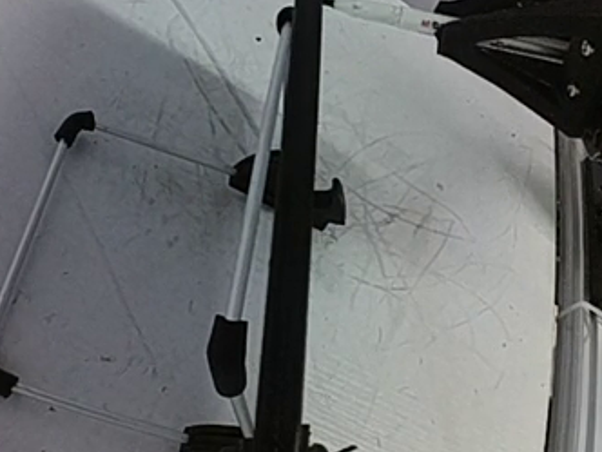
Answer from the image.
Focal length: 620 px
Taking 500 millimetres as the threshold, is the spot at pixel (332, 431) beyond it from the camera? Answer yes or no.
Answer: No
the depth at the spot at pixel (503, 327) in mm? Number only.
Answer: 421
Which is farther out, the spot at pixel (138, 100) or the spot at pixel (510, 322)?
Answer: spot at pixel (510, 322)
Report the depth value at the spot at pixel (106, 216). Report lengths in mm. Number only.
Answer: 309
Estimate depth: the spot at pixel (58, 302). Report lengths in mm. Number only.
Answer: 274
